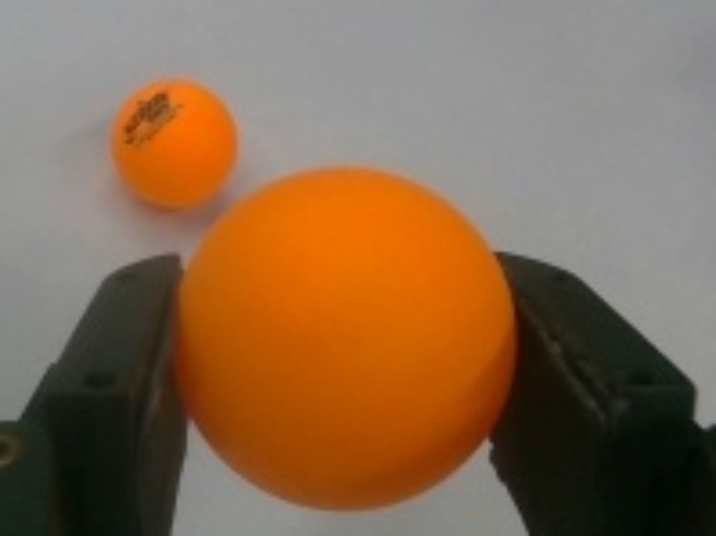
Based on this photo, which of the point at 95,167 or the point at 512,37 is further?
the point at 512,37

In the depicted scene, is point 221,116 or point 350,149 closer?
point 221,116

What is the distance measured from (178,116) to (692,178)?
219 mm

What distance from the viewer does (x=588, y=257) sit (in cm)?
29.6

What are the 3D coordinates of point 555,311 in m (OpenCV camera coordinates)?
(0.019, 0.004, 0.078)

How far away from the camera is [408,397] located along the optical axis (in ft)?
0.23

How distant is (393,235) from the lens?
0.07 meters

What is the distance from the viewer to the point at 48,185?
246mm

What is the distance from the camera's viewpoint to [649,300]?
0.29m

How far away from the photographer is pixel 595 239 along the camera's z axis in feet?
0.99

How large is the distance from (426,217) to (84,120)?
0.22 m

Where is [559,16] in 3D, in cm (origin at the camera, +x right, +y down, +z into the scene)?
(9.3, -11.9, 38.3)

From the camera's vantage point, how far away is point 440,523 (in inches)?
8.71

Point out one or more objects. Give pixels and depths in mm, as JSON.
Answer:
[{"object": "printed ball", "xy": [174, 145], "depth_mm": 227}, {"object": "orange ball", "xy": [343, 336], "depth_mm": 71}]

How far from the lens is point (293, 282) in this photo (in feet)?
0.23

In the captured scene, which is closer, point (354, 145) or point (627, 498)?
point (627, 498)

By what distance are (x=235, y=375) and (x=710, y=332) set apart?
0.845ft
